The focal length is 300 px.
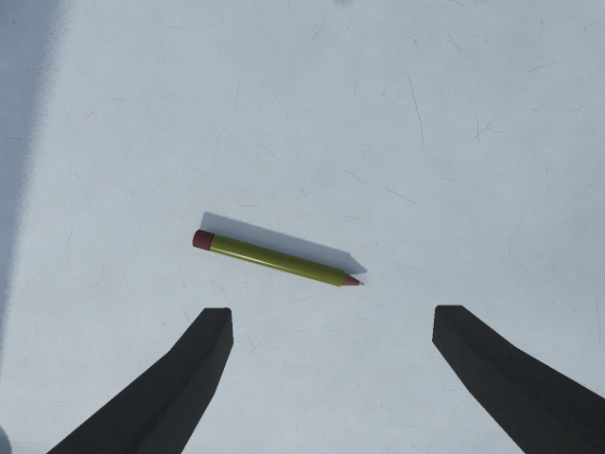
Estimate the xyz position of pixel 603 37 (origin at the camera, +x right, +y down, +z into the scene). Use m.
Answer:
(0.188, -0.118, 0.187)

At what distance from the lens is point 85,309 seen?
8.57 inches

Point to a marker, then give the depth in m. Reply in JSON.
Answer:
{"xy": [272, 259], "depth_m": 0.201}

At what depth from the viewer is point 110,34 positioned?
0.579ft

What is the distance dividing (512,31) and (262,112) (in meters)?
0.162

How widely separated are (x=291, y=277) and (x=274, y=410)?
118 millimetres

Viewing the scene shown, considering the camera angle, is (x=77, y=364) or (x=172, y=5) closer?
(x=172, y=5)

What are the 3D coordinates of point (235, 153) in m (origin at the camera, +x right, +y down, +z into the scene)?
(-0.044, -0.048, 0.195)

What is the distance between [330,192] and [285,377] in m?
0.151

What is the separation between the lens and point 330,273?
20.6cm

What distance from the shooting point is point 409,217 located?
21.0 cm

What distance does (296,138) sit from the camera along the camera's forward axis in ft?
0.638

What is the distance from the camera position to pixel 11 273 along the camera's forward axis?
0.209m

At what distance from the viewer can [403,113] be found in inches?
7.61

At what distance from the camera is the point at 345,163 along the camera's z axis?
199 mm

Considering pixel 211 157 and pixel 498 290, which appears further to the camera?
pixel 498 290

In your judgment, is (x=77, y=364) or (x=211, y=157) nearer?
(x=211, y=157)

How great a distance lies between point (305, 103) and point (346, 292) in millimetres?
135
